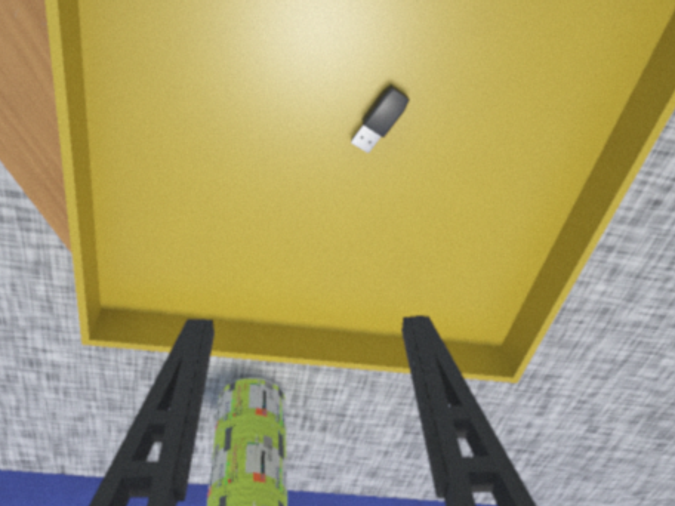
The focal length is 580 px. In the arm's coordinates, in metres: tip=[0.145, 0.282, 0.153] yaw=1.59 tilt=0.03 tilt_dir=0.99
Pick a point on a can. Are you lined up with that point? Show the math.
Can: at (247, 478)
Spot straight below the gripper: (292, 57)
Gap right in the image ≈ -0.038 m
Gap up in the image ≈ -0.235 m
Image right, in the arm's axes = (cos(yaw), sin(yaw)) = (cos(1.59), sin(1.59)) = (-0.019, 1.000)
Image up, in the arm's axes = (-sin(yaw), cos(yaw)) = (-1.000, -0.019)
Move = gap right · image right + gap up · image up = -0.038 · (-0.019, 1.000) + (-0.235) · (-1.000, -0.019) = (0.236, -0.034) m
Goal = tip + move = (0.145, 0.282) + (0.236, -0.034) = (0.381, 0.248) m
Length of the move = √(0.236² + (-0.034)²) = 0.238 m
Lined up (within 0.02 m)? 0.238 ≥ 0.02, so no
